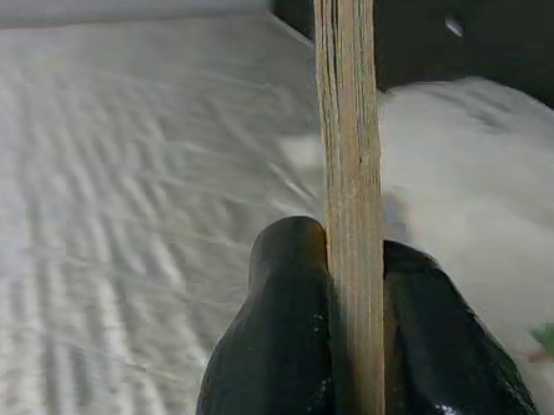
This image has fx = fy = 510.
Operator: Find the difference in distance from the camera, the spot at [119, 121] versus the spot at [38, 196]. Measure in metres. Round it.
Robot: 0.17 metres.
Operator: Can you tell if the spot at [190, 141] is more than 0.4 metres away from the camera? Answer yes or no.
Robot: Yes.
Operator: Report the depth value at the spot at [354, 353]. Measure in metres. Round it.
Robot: 0.07 metres.
